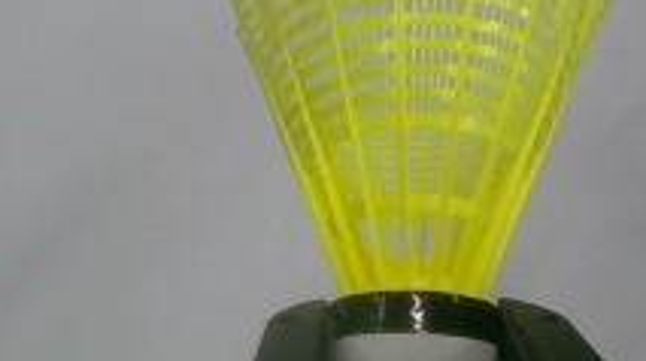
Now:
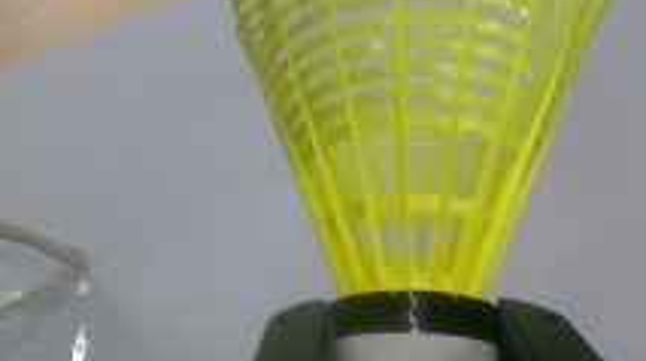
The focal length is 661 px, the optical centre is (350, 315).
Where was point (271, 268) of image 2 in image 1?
out of view
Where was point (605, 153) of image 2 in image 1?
hidden
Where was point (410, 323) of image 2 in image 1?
moved
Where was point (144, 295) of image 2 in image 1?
out of view
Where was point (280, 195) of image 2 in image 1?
out of view
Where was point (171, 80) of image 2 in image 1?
out of view
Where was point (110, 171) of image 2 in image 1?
out of view
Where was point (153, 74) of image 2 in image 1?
out of view
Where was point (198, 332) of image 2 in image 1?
out of view
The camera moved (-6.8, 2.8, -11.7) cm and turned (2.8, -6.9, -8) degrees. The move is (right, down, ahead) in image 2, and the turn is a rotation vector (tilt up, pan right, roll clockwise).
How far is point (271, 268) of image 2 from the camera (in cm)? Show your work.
Match in image 1: out of view, so can't triangulate
Depth by eye ~ 37.2 cm
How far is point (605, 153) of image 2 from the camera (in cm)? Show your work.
Match in image 1: hidden, so can't triangulate
Depth by eye ~ 44.5 cm
